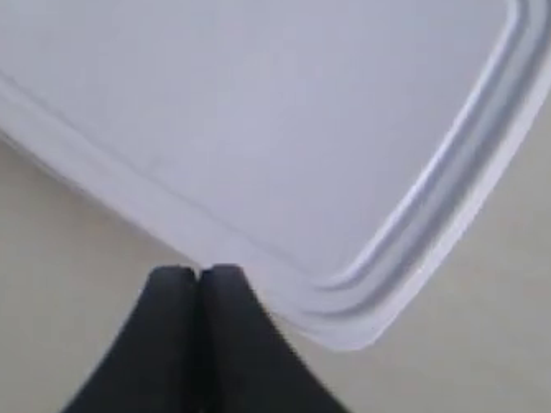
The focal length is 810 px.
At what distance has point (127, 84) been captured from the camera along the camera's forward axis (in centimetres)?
25.3

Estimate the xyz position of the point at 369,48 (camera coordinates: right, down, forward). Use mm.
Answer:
(28, -47, 244)

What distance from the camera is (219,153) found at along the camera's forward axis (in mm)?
246

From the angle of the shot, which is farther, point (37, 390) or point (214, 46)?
point (37, 390)

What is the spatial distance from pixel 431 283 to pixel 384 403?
43mm

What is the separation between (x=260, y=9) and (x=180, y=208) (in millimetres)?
67

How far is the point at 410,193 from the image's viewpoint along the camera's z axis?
23.7 centimetres

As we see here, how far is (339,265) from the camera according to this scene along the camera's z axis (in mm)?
237

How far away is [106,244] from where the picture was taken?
30.9cm

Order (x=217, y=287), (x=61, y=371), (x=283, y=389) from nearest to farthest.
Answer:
(x=283, y=389)
(x=217, y=287)
(x=61, y=371)

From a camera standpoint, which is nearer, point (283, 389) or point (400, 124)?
point (283, 389)

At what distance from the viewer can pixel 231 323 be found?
0.326 ft

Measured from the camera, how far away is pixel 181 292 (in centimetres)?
10.8

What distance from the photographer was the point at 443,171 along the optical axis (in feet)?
0.774

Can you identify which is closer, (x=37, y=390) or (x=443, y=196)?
(x=443, y=196)

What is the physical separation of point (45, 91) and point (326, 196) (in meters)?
0.097

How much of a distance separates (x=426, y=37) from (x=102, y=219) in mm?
142

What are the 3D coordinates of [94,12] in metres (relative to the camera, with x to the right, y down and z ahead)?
(-0.059, -0.063, 0.257)

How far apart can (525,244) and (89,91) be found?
15.4cm

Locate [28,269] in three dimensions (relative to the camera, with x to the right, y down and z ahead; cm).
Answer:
(-9.5, 2.5, 31.2)

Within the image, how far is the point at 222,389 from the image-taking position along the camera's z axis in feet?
0.283

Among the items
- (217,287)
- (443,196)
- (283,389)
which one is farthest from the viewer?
(443,196)

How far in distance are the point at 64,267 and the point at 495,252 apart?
6.14 inches
